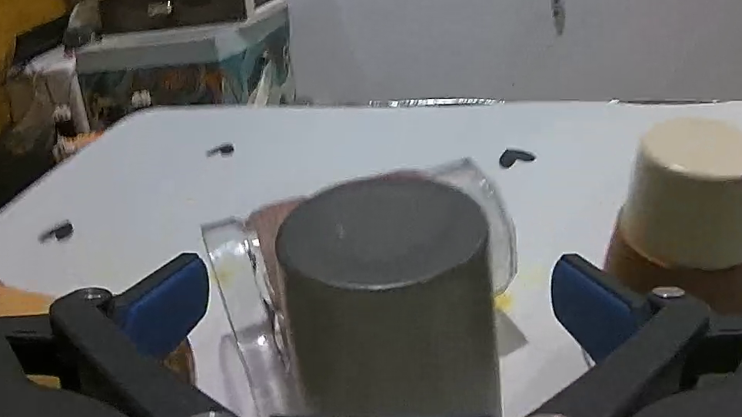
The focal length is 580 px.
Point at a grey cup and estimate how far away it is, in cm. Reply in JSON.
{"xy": [388, 289], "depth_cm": 13.0}
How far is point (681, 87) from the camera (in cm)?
102.2
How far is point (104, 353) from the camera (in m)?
0.075
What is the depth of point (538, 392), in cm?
21.8
